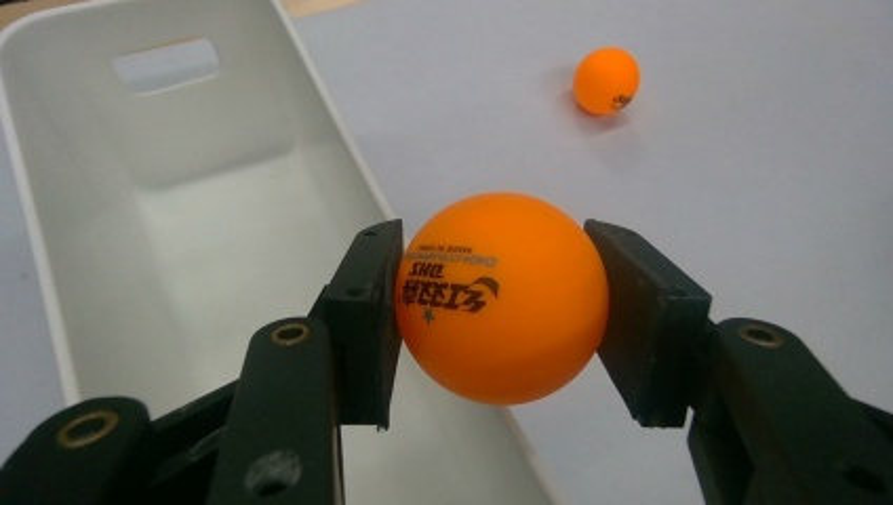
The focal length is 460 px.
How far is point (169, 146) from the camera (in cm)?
22.5
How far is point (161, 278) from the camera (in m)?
0.220
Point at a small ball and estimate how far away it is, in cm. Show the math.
Location: (607, 81)
Opposite edges: (606, 47), (606, 114)
Size in pixels = 114 - 47 = 67 px
Physical size ≈ 4.0 cm
Depth = focal length × physical size / size in pixels = 460 × 4.0 / 67 = 27.5 cm
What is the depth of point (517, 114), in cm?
29.7
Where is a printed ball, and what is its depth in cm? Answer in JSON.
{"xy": [502, 295], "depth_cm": 8.0}
